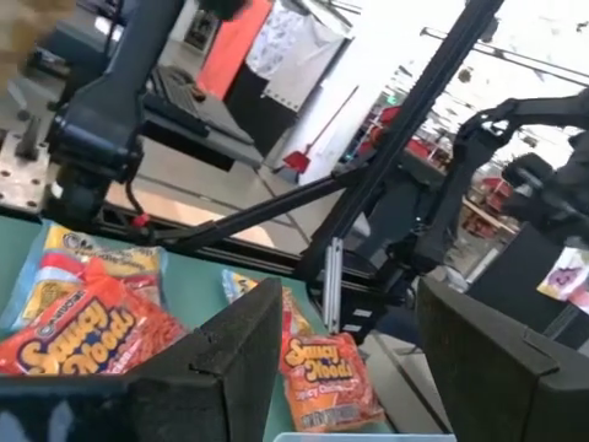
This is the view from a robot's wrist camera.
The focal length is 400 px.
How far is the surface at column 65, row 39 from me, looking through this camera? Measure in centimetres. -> It's 77.4 cm away.
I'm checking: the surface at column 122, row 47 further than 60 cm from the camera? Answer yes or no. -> no
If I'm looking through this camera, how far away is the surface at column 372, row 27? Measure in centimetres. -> I'd say 424.8 cm.
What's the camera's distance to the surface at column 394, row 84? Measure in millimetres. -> That's 4217 mm.
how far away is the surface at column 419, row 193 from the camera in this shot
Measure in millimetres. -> That's 1761 mm.
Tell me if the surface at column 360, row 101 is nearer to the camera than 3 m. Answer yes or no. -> no
